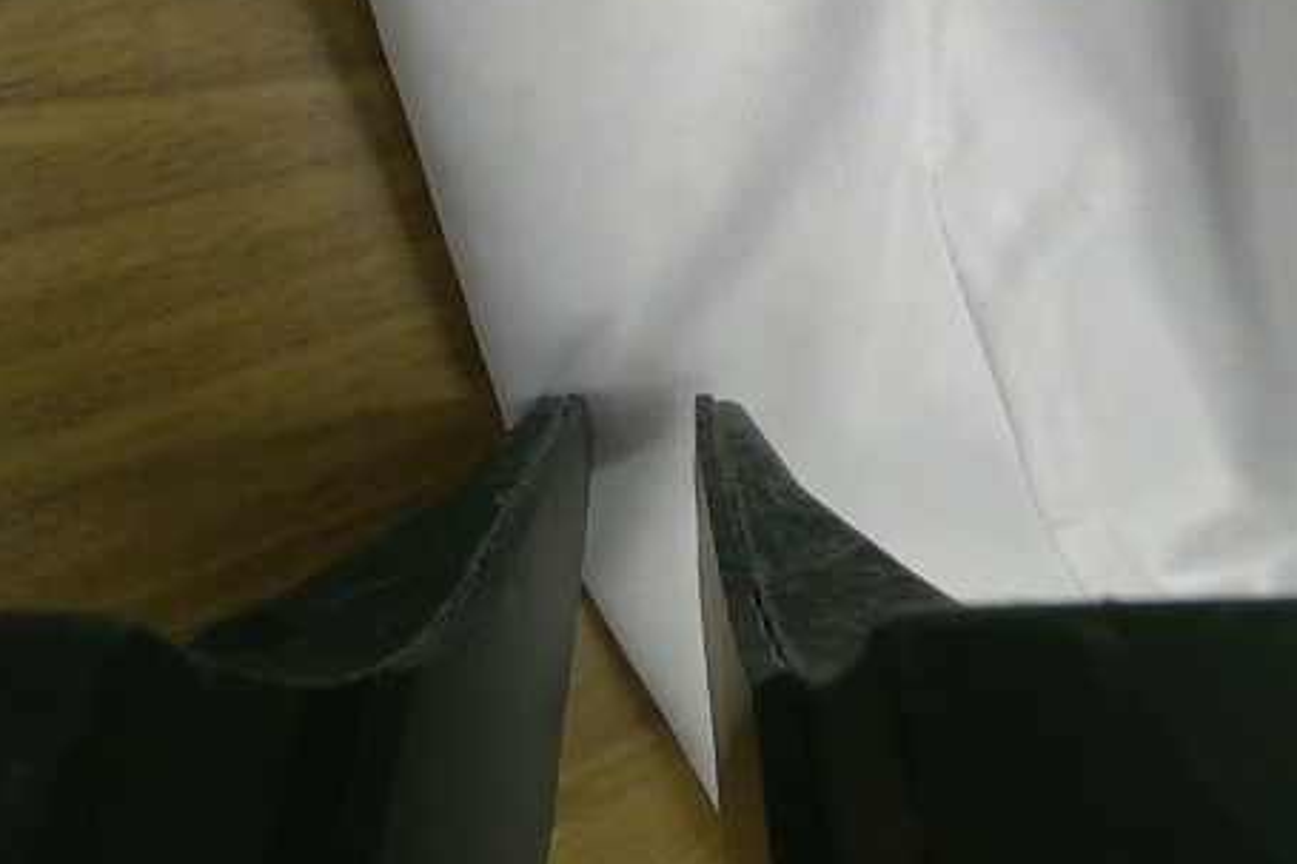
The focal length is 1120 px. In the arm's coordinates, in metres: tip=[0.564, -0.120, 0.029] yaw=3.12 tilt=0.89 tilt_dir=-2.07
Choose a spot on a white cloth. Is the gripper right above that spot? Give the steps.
White cloth: pixel (885, 7)
Spot straight below the gripper: (623, 411)
Offset right in the picture ≈ 0.041 m
Offset up in the picture ≈ 0.055 m
Picture right, in the arm's axes = (cos(yaw), sin(yaw)) = (cos(3.12), sin(3.12)) = (-1.000, 0.022)
Picture up, in the arm's axes = (-sin(yaw), cos(yaw)) = (-0.022, -1.000)
Move = offset right * picture right + offset up * picture up = 0.041 * (-1.000, 0.022) + 0.055 * (-0.022, -1.000) = (-0.042, -0.054) m
Goal = tip + move = (0.564, -0.120) + (-0.042, -0.054) = (0.522, -0.174) m
Length of the move = sqrt((-0.042)^2 + (-0.054)^2) = 0.068 m
Lined up (within 0.02 m)? 0.068 >= 0.02, so no
